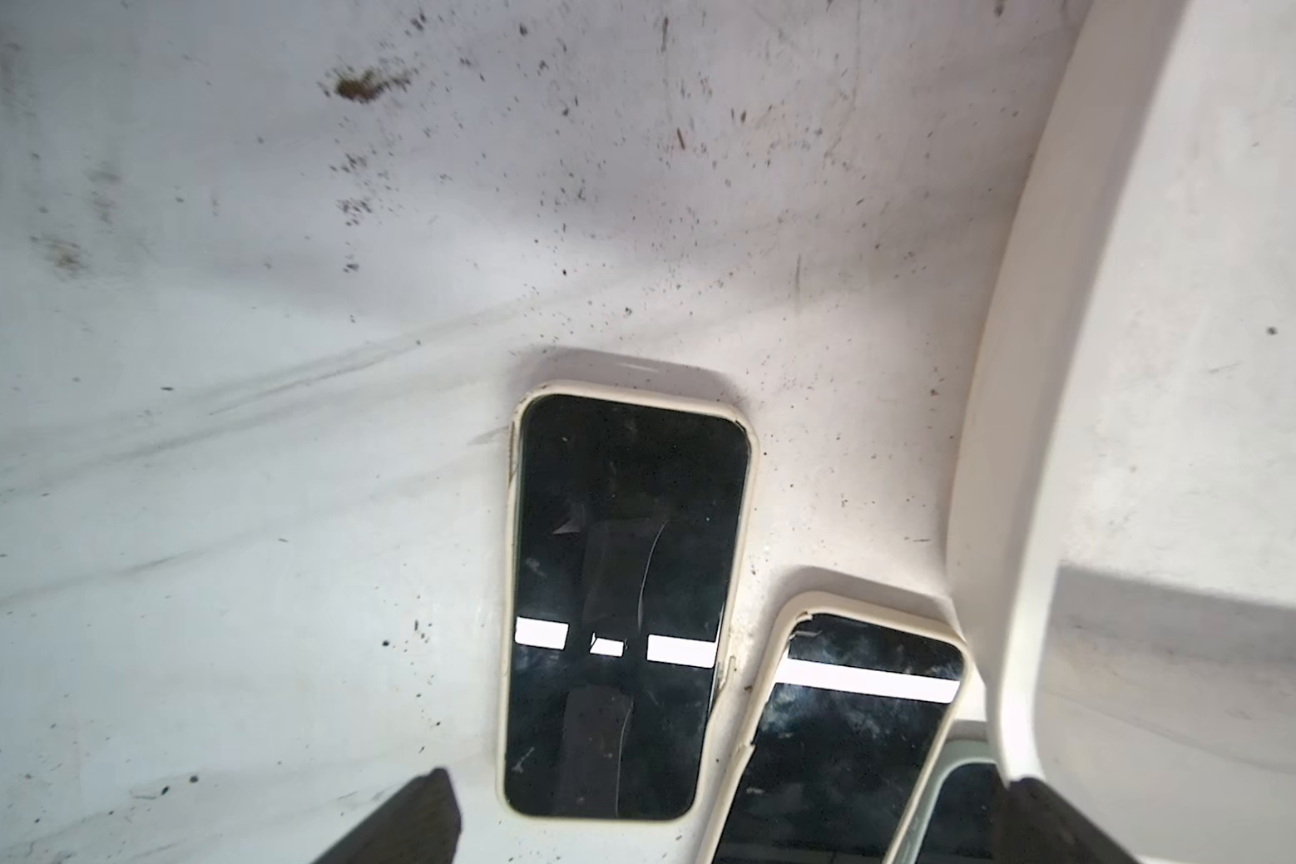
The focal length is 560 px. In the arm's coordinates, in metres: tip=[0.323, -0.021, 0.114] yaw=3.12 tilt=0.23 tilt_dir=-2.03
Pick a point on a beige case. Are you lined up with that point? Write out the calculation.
Beige case: pixel (804, 604)
Where the gripper would land: (704, 568)
Offset right in the image ≈ 0.035 m
Offset up in the image ≈ -0.015 m
Image right, in the arm's axes = (cos(yaw), sin(yaw)) = (cos(3.12), sin(3.12)) = (-1.000, 0.022)
Image up, in the arm's axes = (-sin(yaw), cos(yaw)) = (-0.022, -1.000)
Move = offset right * image right + offset up * image up = 0.035 * (-1.000, 0.022) + (-0.015) * (-0.022, -1.000) = (-0.035, 0.016) m
Target = tip + move = (0.323, -0.021) + (-0.035, 0.016) = (0.288, -0.005) m
Length of the move = sqrt((-0.035)^2 + 0.016^2) = 0.038 m
Lined up (within 0.02 m)? 0.038 >= 0.02, so no
